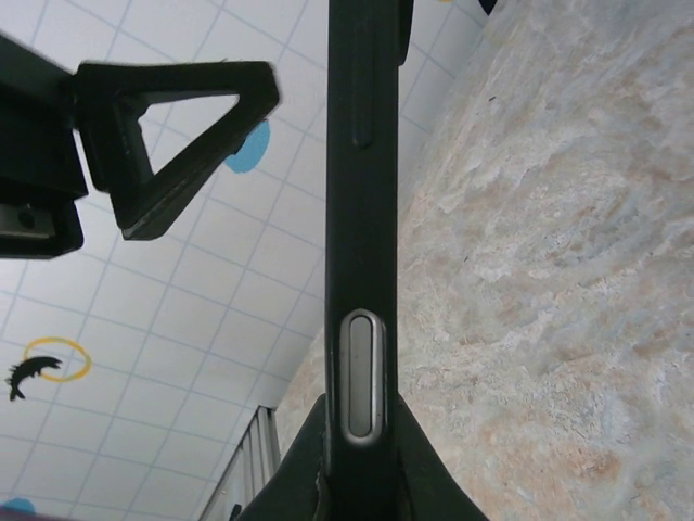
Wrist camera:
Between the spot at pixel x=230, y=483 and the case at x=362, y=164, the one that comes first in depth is the case at x=362, y=164.
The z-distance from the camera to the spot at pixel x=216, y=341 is 626 millimetres.
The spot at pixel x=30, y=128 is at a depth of 143 millimetres.
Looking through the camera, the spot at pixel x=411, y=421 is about 77 millimetres away.
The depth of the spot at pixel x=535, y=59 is 393 millimetres.
